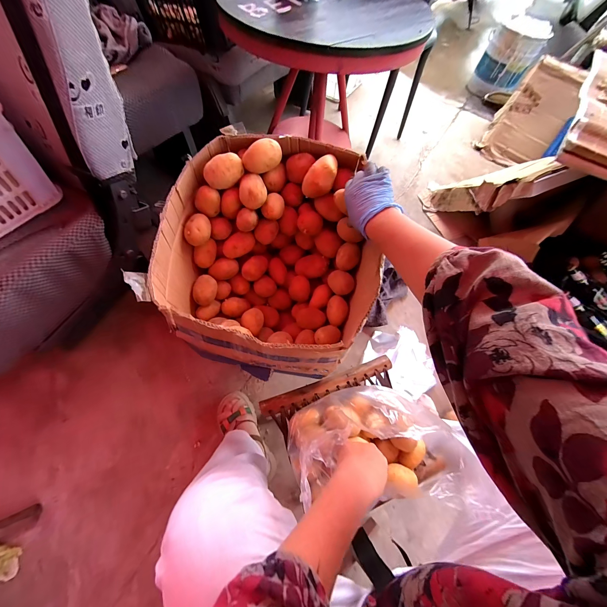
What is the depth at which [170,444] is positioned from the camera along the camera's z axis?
0.795 m

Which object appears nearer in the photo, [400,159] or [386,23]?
[386,23]

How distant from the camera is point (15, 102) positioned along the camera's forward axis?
482 mm

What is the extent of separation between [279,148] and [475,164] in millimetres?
1253

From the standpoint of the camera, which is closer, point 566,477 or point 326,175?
point 566,477

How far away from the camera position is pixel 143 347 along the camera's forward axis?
2.885 ft

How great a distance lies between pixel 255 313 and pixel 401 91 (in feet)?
4.357

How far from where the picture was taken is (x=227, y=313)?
57.6 centimetres

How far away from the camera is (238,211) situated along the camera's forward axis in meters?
0.529

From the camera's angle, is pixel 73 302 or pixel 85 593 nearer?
pixel 73 302

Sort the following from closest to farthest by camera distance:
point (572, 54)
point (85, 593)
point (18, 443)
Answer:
1. point (85, 593)
2. point (18, 443)
3. point (572, 54)

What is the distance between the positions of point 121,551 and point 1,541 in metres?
0.308

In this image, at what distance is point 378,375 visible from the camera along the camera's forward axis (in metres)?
0.592

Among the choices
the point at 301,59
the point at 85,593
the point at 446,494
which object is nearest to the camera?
the point at 446,494

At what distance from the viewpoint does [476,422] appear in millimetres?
262

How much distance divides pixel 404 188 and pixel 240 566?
136.2 cm

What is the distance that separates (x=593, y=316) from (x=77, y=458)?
168.2 centimetres

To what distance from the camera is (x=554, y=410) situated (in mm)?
188

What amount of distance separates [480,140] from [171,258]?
1623 millimetres

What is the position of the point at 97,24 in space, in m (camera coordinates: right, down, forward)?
(-0.579, -0.787, 0.740)

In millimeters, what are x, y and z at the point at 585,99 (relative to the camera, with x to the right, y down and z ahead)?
(818, -593, 763)

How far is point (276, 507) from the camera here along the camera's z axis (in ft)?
1.276

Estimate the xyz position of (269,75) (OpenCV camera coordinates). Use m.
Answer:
(-0.115, -0.761, 0.879)
